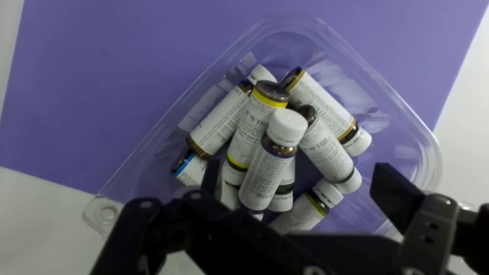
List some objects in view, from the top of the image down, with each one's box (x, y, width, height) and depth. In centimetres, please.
purple paper sheet: [0, 0, 488, 193]; 21.5 cm
clear plastic container: [83, 14, 359, 223]; 21.3 cm
small brown glass bottle: [187, 65, 90, 93]; 19.9 cm
small brown glass bottle: [280, 66, 92, 90]; 19.6 cm
small brown glass bottle: [227, 81, 62, 92]; 17.1 cm
small brown glass bottle: [297, 105, 65, 88]; 18.7 cm
small brown glass bottle: [238, 109, 70, 105]; 16.9 cm
small brown glass bottle: [170, 149, 37, 37]; 20.3 cm
small brown glass bottle: [267, 157, 29, 55]; 21.2 cm
small brown glass bottle: [270, 179, 73, 55]; 21.4 cm

